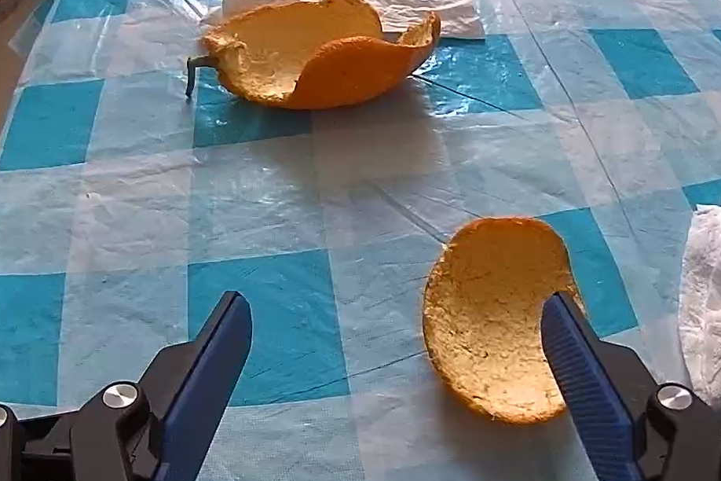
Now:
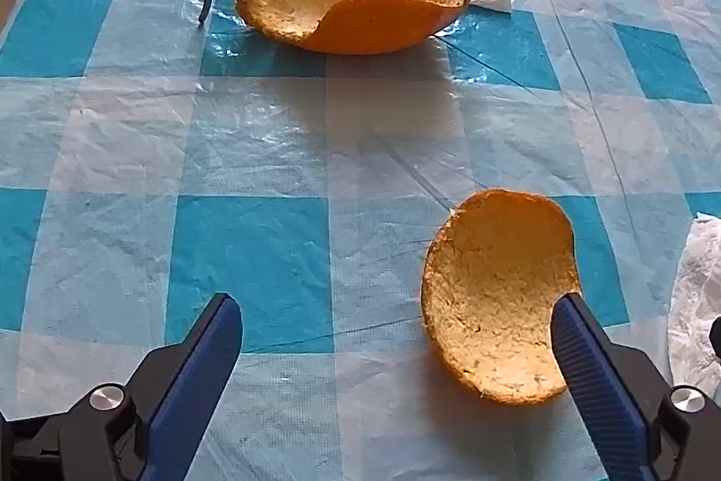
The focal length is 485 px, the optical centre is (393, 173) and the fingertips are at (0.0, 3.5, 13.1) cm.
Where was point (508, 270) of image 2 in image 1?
[509, 293]
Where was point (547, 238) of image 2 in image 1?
[542, 257]
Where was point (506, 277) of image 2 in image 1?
[508, 300]
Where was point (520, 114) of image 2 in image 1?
[505, 138]
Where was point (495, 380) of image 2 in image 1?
[506, 401]
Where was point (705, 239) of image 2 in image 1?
[707, 230]
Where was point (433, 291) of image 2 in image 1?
[435, 324]
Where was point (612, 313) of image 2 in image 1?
[618, 319]
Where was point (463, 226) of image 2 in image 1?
[458, 258]
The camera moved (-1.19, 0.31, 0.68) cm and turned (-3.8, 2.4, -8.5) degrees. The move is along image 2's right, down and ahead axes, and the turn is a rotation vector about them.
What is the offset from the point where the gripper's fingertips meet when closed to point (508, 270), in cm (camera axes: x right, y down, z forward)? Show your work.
In image 1: (509, 293)
Lens distortion: small
With the camera's turn undone = (509, 293) rotated by (3.8, -2.4, 8.5) degrees = (470, 273)
Parallax in x = 470 − 508 = -38 px
Pixels from centre = 470 − 393 = 77 px
Depth = (focal length × move right − pixels from centre × move ahead) / parallax = (485 × (-1.19) − 77 × 0.68) / (-38) = (-577.15 − 52.36) / (-38) = -629.51 / (-38) = 16.6 cm
Right of the camera ≈ 4.1 cm
Down from the camera ≈ 3.4 cm
From the fingertips = (right, down, depth) − fingertips = (4.1, 3.4, 16.6) − (0.0, 3.5, 13.1) = (4.1, -0.1, 3.5) cm
Between the fingers? no
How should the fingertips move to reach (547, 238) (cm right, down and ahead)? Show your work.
In image 1: (542, 257)
Lens distortion: small
With the camera's turn undone = (542, 257) rotated by (3.8, -2.4, 8.5) degrees = (507, 243)
Parallax in x = 507 − 547 = -40 px
Pixels from centre = 507 − 393 = 114 px
Depth = (focal length × move right − pixels from centre × move ahead) / parallax = (485 × (-1.19) − 114 × 0.68) / (-40) = (-577.15 − 77.52) / (-40) = -654.67 / (-40) = 16.4 cm
Right of the camera ≈ 5.4 cm
Down from the camera ≈ 2.3 cm
From the fingertips = (right, down, depth) − fingertips = (5.4, 2.3, 16.4) − (0.0, 3.5, 13.1) = (5.4, -1.2, 3.3) cm
Between the fingers? no
